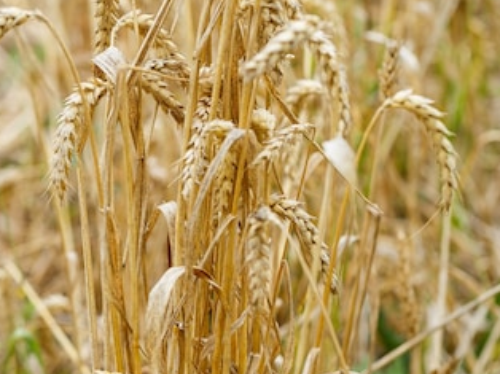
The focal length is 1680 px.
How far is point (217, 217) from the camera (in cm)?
119.9
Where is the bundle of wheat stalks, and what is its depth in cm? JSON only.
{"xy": [226, 223], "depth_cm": 115.1}
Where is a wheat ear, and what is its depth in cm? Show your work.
Position in the image: (433, 136)
Edges: (406, 89), (449, 207)
Size in pixels = √((449 − 406)² + (207 − 89)²) = 126 px
Physical size ≈ 8.8 cm
Distance = focal length × physical size / size in pixels = 1680 × 8.8 / 126 = 117.3 cm
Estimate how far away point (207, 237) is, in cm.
121.2
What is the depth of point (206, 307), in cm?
121.8
